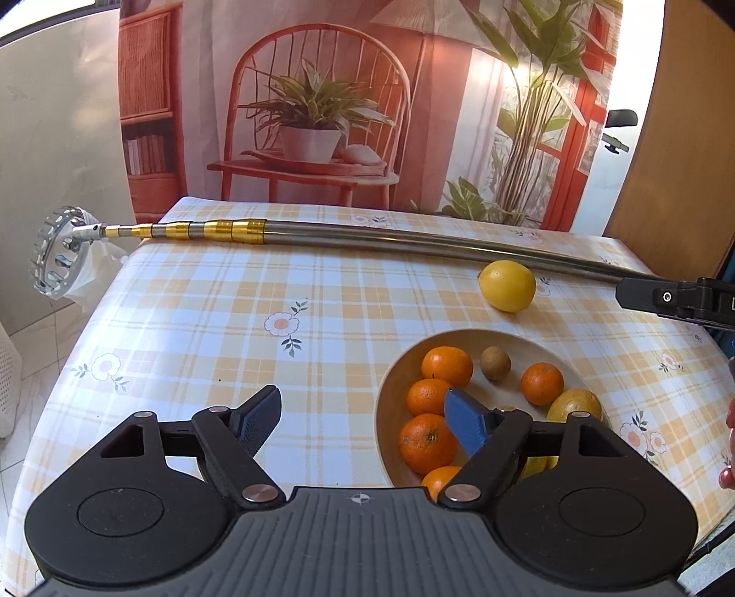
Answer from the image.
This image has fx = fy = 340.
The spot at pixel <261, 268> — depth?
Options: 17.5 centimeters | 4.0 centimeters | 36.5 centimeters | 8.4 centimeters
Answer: 36.5 centimeters
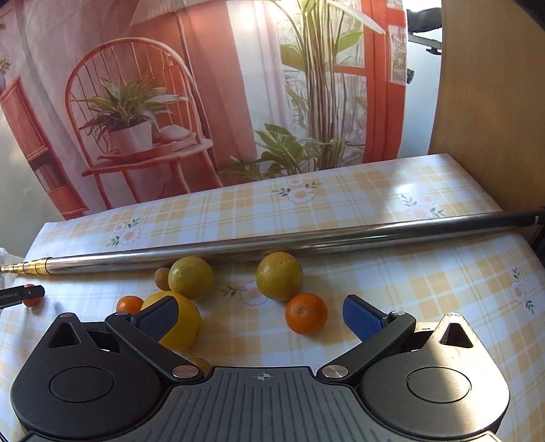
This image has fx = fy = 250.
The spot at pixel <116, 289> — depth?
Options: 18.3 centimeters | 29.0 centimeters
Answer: 29.0 centimeters
